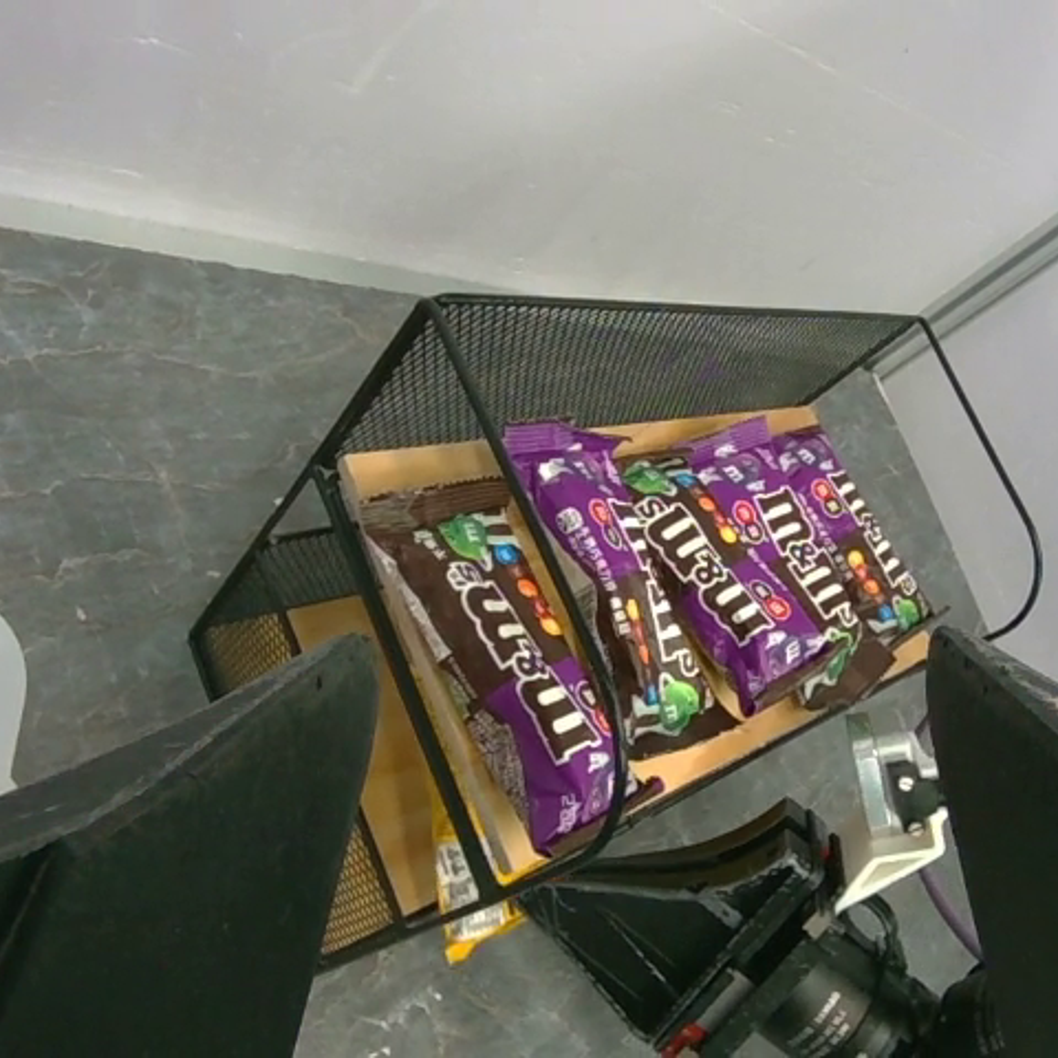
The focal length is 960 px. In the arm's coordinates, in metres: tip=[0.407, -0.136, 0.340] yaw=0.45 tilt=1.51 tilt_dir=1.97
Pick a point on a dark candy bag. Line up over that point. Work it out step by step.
Dark candy bag: pixel (563, 457)
Where the gripper would land: (150, 978)
Error right in the image: about 0.055 m
Error up in the image: about 0.152 m
Image right, in the arm's axes = (cos(yaw), sin(yaw)) = (cos(0.45), sin(0.45)) = (0.900, 0.435)
Image up, in the arm's axes = (-sin(yaw), cos(yaw)) = (-0.435, 0.900)
Move = error right * image right + error up * image up = 0.055 * (0.900, 0.435) + 0.152 * (-0.435, 0.900) = (-0.017, 0.161) m
Target = tip + move = (0.407, -0.136) + (-0.017, 0.161) = (0.390, 0.025) m
Distance to move = sqrt((-0.017)^2 + 0.161^2) = 0.162 m
Lined up already (within 0.02 m)? 0.162 >= 0.02, so no
